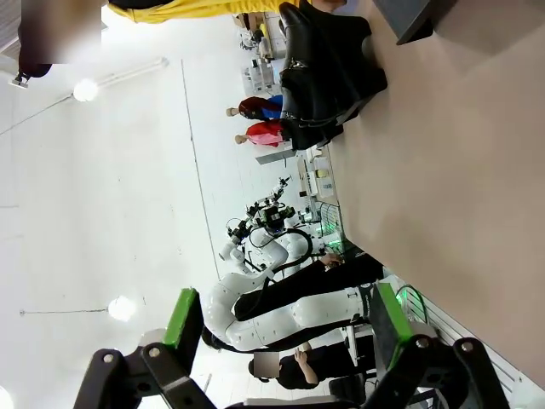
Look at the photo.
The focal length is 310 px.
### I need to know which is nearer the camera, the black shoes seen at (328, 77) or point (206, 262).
The black shoes seen at (328, 77).

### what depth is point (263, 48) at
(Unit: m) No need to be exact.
4.06 metres.

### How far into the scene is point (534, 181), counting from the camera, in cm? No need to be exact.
21 centimetres.

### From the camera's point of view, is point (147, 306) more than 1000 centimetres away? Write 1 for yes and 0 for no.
0

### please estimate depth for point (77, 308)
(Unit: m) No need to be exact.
4.61 metres.

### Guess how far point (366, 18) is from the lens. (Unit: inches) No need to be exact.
20 inches.

